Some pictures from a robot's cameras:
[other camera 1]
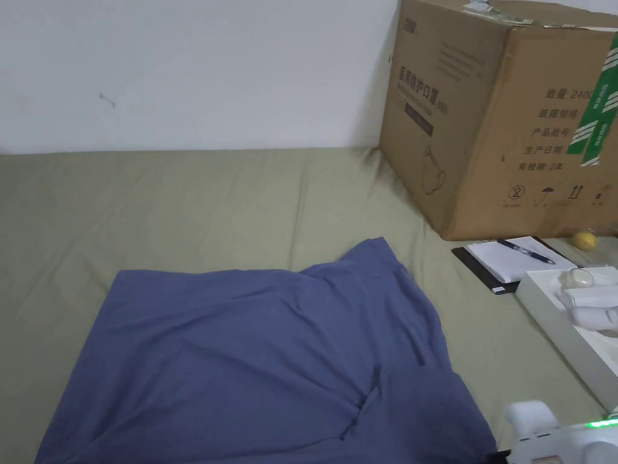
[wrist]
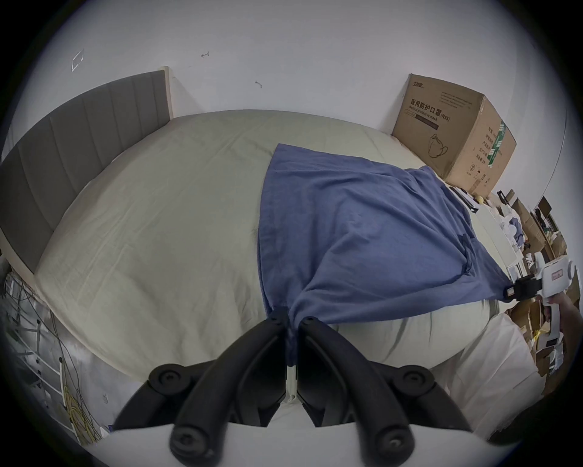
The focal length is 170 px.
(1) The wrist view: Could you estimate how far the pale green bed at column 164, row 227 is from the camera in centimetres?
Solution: About 22.9 centimetres
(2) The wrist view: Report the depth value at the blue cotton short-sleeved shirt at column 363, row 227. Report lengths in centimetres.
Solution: About 26.3 centimetres
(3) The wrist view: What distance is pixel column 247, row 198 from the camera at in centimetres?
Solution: About 29.2 centimetres
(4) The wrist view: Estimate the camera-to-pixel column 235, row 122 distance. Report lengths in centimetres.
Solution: About 61.9 centimetres
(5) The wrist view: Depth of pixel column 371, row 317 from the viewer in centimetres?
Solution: About 16.0 centimetres
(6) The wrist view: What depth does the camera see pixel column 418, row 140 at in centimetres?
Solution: About 71.3 centimetres
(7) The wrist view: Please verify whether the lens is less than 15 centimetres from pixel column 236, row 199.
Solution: Nope
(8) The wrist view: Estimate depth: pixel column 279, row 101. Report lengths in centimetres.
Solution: About 82.7 centimetres
